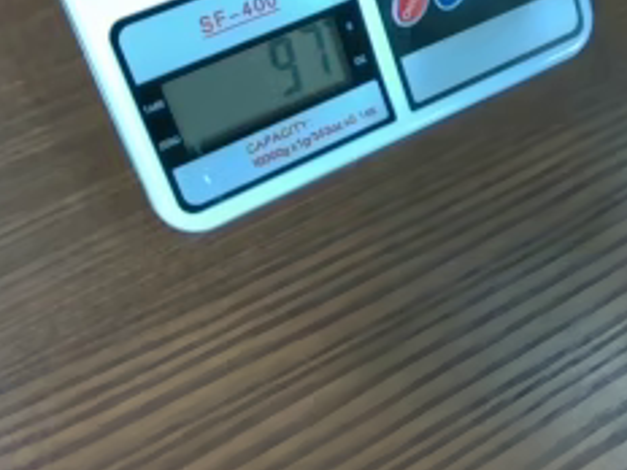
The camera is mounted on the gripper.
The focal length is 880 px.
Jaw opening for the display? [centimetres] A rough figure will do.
2cm.
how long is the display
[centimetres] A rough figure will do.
5cm.
